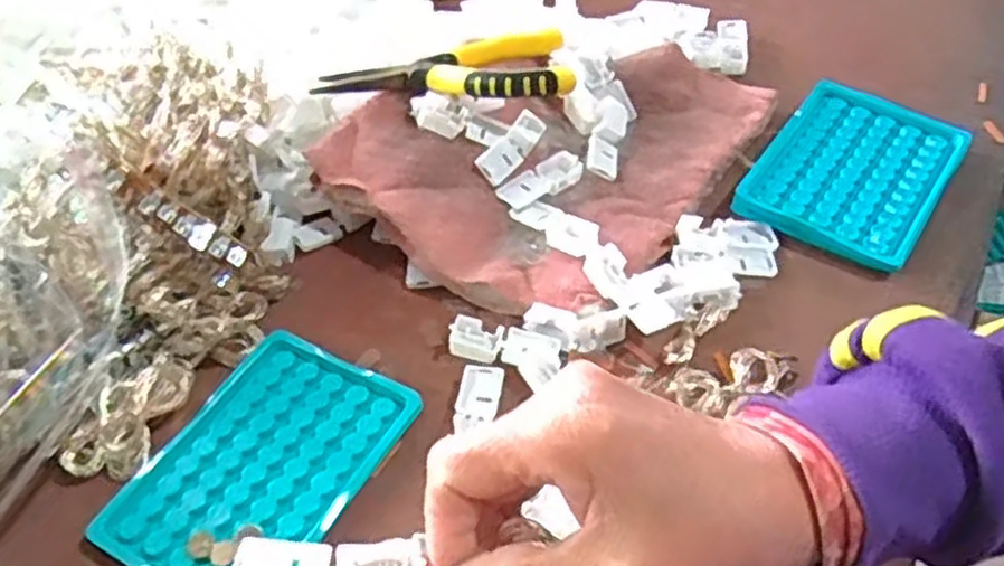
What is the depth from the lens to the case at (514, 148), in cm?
49.3
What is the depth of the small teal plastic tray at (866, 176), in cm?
49.6
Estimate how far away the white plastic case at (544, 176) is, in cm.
49.4
